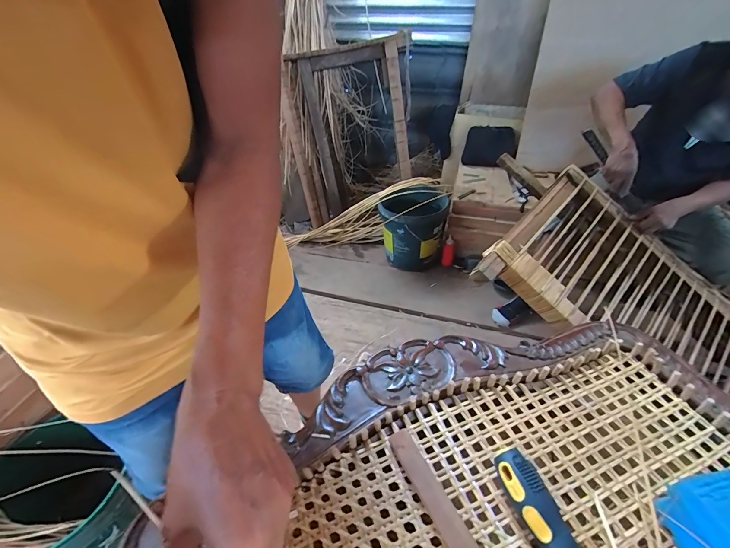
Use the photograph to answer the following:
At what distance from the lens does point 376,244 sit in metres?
1.718

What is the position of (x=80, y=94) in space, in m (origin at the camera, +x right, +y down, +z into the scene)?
(-0.159, -0.100, 0.184)

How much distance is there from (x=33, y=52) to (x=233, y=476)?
0.811ft

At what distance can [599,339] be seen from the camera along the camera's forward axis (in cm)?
36.7

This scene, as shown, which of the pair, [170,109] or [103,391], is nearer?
[170,109]

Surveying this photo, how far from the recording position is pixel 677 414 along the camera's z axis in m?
0.298

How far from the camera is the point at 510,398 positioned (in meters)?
0.318

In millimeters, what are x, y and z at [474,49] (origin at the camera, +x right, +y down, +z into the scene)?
(497, -1025, 1504)

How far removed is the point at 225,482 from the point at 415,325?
124.3 centimetres

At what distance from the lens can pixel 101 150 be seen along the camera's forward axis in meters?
0.210

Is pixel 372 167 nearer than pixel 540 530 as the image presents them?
No

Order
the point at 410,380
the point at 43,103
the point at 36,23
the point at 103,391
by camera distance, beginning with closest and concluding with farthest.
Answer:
the point at 36,23 → the point at 43,103 → the point at 410,380 → the point at 103,391

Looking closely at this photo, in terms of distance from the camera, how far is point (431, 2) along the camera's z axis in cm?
136.9

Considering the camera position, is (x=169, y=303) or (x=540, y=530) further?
(x=169, y=303)

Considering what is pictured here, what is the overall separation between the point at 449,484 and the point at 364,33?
171.4 centimetres

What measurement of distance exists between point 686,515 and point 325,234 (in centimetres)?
169.6

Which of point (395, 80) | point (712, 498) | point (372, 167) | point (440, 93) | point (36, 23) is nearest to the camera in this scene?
point (36, 23)

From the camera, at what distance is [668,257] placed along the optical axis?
1048 millimetres

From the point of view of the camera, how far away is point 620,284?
3.614 feet

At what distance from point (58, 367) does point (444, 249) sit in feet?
4.809

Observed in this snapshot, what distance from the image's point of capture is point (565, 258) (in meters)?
1.217

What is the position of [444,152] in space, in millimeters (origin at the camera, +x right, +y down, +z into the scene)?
(410, -626, 1705)

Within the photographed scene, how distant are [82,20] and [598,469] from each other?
44.6cm
